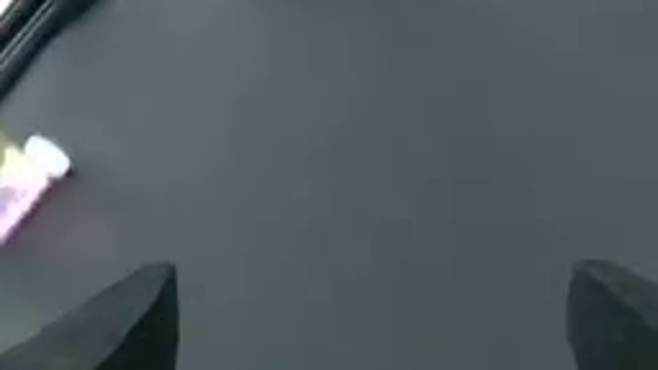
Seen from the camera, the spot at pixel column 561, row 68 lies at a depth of 30 cm.
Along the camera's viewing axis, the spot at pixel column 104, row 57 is 51 cm out.
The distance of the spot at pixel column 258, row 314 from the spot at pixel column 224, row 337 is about 2 cm.
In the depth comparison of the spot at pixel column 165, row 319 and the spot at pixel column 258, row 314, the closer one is the spot at pixel column 165, row 319.
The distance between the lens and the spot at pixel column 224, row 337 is 34 cm.
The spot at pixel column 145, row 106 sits 45 cm from the camera.
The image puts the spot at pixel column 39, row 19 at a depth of 56 cm.
